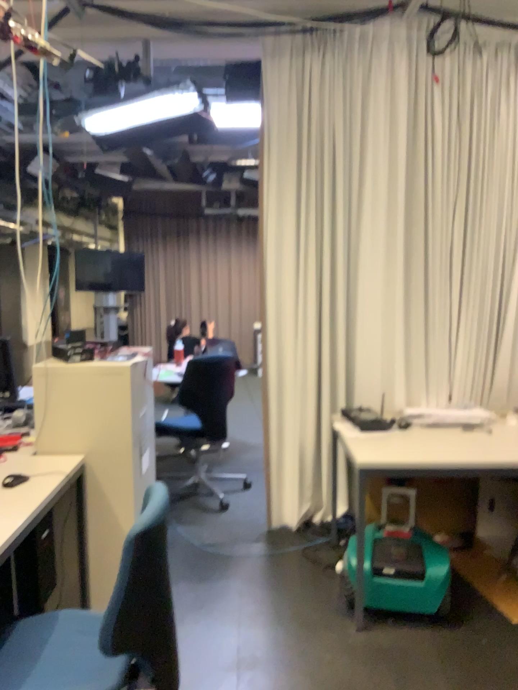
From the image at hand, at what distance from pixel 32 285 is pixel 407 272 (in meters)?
1.97

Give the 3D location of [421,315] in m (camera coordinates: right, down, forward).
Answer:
(0.91, -0.16, 3.28)

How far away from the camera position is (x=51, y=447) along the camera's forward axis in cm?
252

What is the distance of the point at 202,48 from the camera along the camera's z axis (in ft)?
10.7

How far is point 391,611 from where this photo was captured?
251cm

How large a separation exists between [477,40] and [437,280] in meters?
1.27

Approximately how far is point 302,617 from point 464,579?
2.94 feet

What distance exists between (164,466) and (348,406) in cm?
176

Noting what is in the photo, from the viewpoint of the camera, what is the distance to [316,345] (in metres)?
3.30

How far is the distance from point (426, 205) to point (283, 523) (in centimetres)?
198

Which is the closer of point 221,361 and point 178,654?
point 178,654

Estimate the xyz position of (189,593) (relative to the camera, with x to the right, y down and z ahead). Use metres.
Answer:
(-0.33, 1.17, 2.72)

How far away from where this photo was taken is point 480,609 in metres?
2.61

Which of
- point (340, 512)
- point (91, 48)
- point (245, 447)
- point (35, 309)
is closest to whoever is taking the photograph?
point (35, 309)

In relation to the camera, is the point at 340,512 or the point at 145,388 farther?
the point at 340,512

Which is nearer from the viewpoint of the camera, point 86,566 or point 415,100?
point 86,566

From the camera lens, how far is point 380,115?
10.3 ft

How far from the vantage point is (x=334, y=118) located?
3152 millimetres

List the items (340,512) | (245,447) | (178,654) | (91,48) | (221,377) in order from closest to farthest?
(178,654), (91,48), (340,512), (221,377), (245,447)

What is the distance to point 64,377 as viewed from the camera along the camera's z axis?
2.48 meters

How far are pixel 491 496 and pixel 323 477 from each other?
0.92 meters

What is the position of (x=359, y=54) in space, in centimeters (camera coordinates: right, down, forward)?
(53, -155, 311)

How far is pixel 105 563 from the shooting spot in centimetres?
263
